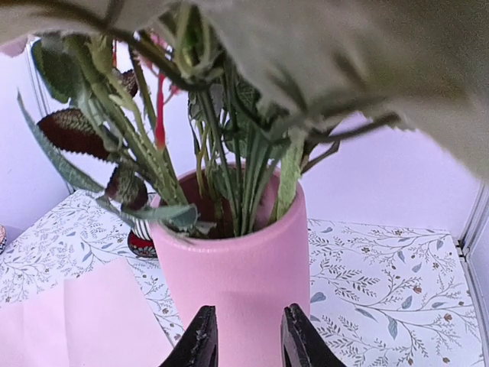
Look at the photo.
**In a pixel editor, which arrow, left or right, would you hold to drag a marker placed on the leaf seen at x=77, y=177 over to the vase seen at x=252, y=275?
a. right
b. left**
a. right

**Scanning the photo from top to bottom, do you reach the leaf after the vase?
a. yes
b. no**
b. no

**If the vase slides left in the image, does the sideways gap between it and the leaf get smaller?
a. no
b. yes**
b. yes

